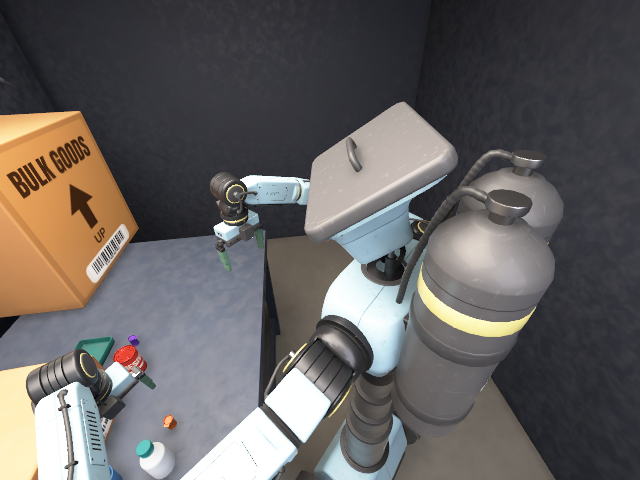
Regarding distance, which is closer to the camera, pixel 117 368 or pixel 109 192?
pixel 117 368

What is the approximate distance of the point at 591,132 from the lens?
1.008m

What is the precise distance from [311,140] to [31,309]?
1.998m

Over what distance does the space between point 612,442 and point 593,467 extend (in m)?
0.179

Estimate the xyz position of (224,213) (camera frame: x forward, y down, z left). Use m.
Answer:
(0.689, -0.065, 0.235)

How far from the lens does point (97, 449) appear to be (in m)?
0.412

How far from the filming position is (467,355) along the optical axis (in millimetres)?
367

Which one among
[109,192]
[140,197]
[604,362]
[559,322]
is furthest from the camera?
[140,197]

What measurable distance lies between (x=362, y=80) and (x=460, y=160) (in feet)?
3.251

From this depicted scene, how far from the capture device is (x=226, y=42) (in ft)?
6.266

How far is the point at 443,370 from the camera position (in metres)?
0.408

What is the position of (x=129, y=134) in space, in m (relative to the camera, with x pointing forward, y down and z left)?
(2.164, -0.815, 1.471)

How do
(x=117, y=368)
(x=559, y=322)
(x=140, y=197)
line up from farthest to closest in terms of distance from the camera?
(x=140, y=197)
(x=559, y=322)
(x=117, y=368)

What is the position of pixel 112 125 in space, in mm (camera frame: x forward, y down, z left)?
(2112, -863, 1564)

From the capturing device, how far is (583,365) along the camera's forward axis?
1.124m

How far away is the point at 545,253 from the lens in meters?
0.306

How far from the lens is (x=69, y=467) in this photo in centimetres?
36.7

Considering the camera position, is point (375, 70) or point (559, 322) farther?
point (375, 70)

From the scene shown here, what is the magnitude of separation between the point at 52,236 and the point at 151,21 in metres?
1.600

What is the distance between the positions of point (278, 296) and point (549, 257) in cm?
210.0

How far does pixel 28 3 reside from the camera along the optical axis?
1676 mm

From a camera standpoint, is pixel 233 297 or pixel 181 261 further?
pixel 181 261

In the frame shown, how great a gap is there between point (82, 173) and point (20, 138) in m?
0.269
